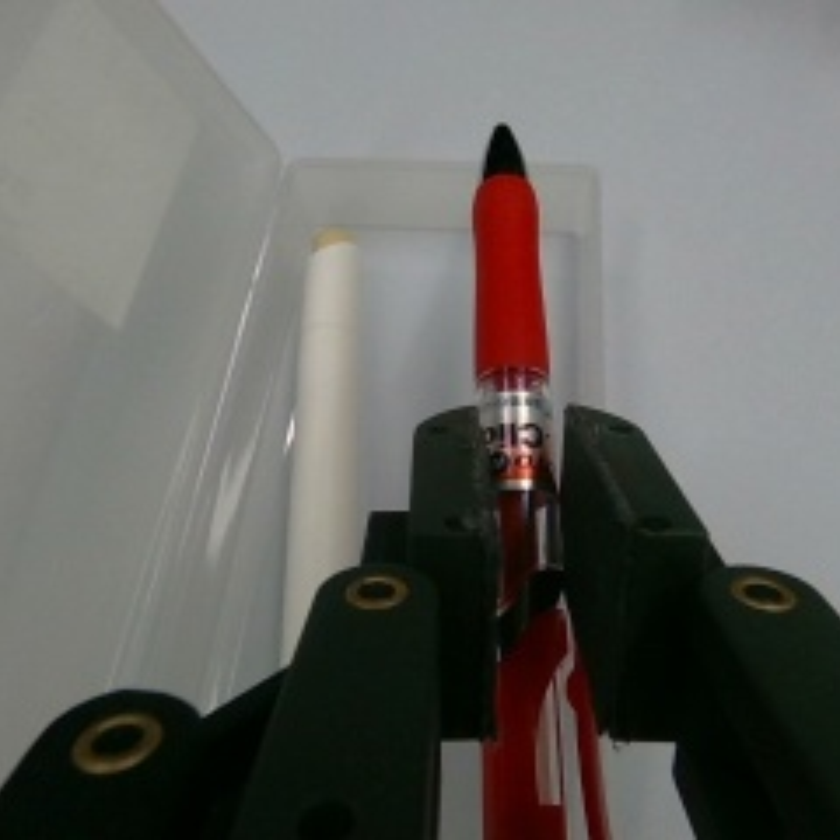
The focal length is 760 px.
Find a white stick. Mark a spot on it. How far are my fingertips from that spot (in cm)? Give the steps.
Where the fingertips would meet: pixel (520, 470), depth ≈ 11.4 cm
White stick: pixel (323, 551), depth ≈ 13.8 cm
Ahead = object depth − fingertip depth = 13.8 − 11.4 = 2.4 cm
Right of the fingertips ≈ -3.3 cm
Down from the fingertips ≈ 1.6 cm
Distance = √(ahead² + right² + down²) = √(2.4² + (-3.3)² + 1.6²) = 4.4 cm
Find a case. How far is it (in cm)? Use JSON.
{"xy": [19, 218], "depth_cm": 11.8}
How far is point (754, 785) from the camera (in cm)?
6.1
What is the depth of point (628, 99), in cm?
21.3
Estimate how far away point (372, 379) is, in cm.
16.9
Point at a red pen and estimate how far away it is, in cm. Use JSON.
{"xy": [540, 673], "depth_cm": 8.5}
